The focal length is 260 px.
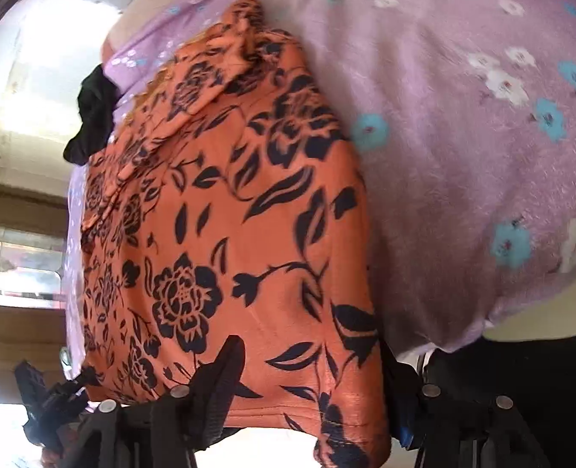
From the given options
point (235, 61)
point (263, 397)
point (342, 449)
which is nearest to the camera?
point (342, 449)

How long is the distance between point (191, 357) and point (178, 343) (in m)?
0.015

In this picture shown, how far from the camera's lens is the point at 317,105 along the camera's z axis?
12.7cm

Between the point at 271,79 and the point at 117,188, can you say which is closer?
the point at 271,79

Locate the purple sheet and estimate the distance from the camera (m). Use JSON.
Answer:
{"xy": [490, 162], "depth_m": 0.089}

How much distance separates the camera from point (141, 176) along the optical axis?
0.272 metres

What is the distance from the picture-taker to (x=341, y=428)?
0.229ft

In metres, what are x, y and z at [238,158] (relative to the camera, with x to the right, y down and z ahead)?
(-0.032, -0.050, 0.167)

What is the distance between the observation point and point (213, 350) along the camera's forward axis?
0.152m

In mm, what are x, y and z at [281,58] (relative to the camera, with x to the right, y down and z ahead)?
(-7, -138, 171)

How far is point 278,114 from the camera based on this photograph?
14.4 centimetres

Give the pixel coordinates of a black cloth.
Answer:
(94, 119)

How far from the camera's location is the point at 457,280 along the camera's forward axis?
0.316 ft

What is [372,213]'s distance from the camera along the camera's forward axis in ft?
0.376

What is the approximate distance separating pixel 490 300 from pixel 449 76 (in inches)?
4.61

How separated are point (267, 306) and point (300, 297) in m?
0.021

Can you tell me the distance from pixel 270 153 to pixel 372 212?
0.066m

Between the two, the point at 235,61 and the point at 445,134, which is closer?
the point at 445,134

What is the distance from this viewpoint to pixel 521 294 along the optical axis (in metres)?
0.081
